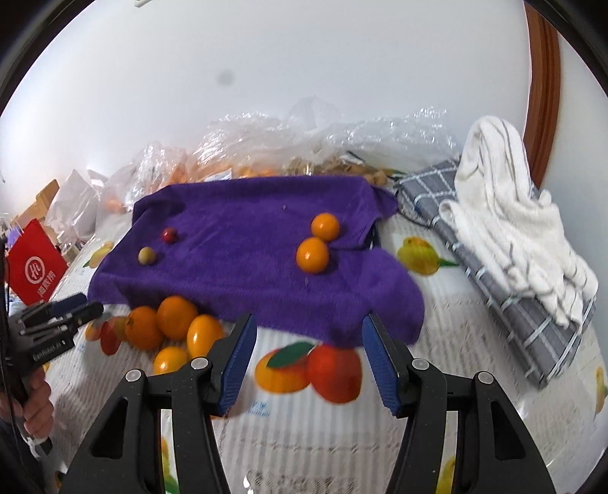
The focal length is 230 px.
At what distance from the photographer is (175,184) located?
34.2 cm

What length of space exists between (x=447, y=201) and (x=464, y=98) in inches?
11.01

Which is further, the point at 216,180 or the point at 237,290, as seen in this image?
the point at 216,180

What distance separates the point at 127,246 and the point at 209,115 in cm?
29.6

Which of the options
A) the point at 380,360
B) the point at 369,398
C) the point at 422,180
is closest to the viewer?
the point at 380,360

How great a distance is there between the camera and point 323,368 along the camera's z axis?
167 mm

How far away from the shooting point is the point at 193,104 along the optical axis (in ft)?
1.145

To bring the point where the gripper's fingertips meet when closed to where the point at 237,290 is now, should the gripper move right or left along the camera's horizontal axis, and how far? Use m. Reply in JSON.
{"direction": "left", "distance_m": 0.059}

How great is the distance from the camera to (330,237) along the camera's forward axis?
0.826 ft

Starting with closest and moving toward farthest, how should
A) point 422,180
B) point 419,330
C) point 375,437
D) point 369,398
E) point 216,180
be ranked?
point 375,437 → point 369,398 → point 419,330 → point 422,180 → point 216,180

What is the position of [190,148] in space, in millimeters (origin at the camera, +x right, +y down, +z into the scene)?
(-251, -234, 410)

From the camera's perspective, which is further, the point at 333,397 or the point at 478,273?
the point at 478,273

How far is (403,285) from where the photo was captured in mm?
169

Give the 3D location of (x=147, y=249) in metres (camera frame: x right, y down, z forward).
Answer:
(-0.208, -0.012, 0.248)

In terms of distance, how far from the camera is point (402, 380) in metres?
0.068

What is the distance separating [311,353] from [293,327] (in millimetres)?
26

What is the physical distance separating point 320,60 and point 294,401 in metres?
0.464

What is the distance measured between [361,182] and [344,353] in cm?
22.5

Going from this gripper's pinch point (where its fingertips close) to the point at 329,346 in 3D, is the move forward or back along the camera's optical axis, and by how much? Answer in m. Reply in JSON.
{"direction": "forward", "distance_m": 0.051}

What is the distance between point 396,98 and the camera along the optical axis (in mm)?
321

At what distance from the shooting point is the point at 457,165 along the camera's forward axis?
0.958 feet

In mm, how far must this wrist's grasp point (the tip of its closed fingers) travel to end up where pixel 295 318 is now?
54

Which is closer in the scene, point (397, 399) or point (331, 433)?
point (397, 399)

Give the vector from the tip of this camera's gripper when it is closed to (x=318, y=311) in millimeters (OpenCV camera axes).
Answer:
(6, 3, 44)

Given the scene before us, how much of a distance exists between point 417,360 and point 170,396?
90mm

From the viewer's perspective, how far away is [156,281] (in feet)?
0.628

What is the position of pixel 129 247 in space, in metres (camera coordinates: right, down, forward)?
(-0.245, -0.015, 0.249)
